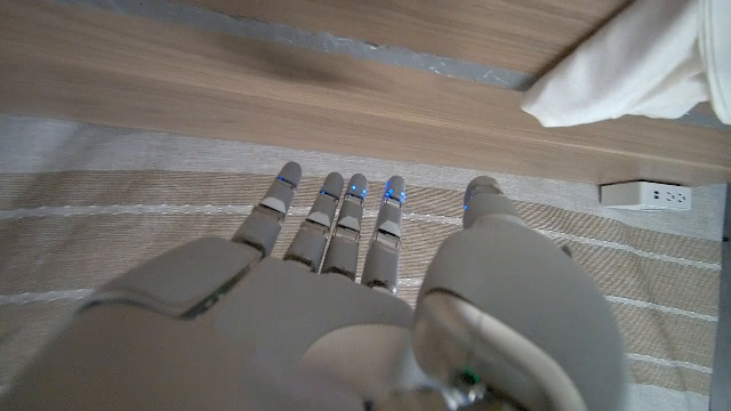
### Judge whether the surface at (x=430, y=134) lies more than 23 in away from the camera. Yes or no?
no

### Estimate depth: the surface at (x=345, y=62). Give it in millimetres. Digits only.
190

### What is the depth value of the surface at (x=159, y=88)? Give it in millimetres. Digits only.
247

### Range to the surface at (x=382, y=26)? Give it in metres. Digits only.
0.155

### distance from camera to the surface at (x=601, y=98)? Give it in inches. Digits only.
6.5

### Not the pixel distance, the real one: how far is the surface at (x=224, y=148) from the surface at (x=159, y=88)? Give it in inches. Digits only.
6.1

